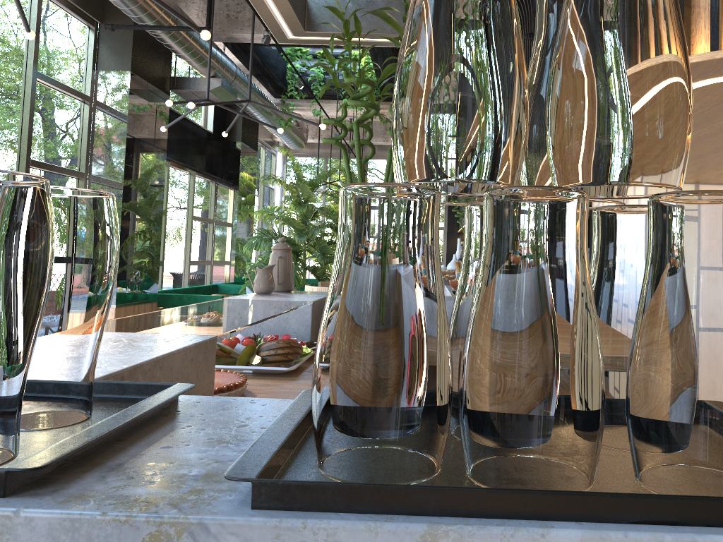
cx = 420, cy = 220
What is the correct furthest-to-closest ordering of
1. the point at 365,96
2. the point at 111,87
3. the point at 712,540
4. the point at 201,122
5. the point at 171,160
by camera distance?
the point at 201,122, the point at 171,160, the point at 111,87, the point at 365,96, the point at 712,540

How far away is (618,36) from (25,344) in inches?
18.5

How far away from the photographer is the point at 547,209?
1.41ft

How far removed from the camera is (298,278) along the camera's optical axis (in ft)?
33.9

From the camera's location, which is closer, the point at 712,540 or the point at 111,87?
the point at 712,540

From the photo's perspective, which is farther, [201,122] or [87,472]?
[201,122]

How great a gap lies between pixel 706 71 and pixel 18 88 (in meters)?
5.75

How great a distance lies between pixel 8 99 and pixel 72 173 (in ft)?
3.54

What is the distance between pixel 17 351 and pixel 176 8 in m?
6.51

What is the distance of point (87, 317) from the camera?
548mm

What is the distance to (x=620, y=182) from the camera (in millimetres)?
423

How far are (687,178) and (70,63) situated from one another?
19.5 ft

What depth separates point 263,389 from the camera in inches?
56.0

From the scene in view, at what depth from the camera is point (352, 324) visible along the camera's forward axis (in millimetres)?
432

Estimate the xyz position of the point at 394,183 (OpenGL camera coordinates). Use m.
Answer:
(-0.02, 0.03, -0.44)

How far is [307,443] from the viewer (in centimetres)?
52

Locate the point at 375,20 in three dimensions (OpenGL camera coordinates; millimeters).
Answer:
(-198, 854, -2676)

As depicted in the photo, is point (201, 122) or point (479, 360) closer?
point (479, 360)

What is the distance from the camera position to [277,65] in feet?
31.0

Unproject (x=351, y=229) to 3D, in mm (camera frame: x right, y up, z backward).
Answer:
(-50, -6, -449)

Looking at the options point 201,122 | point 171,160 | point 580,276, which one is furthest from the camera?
point 201,122

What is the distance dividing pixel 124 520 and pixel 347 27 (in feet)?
6.76

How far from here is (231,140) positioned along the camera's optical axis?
10.7 meters
